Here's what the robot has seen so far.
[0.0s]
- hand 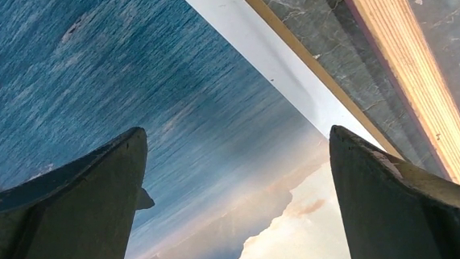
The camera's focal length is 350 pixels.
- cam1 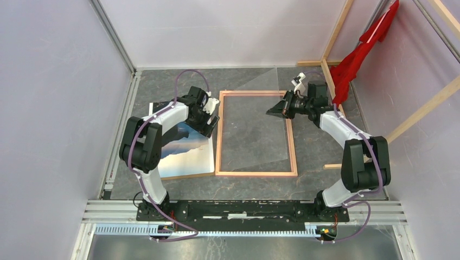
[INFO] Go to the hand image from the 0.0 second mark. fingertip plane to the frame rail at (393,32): 0.027m
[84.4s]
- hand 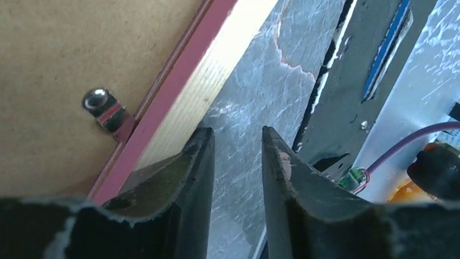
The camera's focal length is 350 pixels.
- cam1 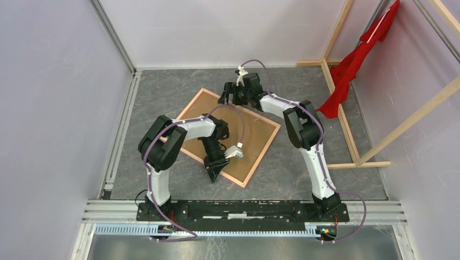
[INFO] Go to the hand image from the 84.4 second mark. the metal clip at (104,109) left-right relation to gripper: left
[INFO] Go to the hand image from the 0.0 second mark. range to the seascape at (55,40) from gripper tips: 0.083m
